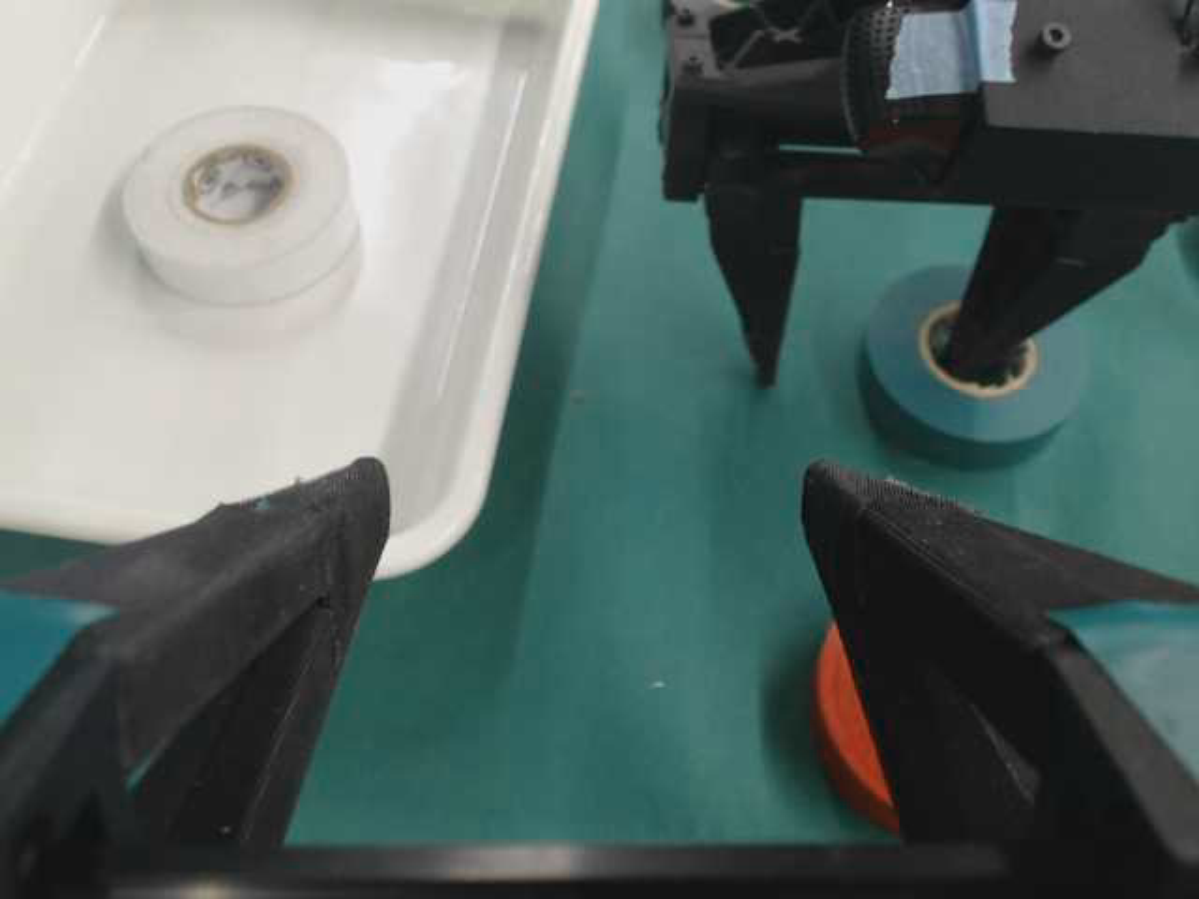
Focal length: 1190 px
The photo places the white tape roll at a depth of 40.9 cm.
From the image, the width of the white tape roll is estimated at 7.3 cm.
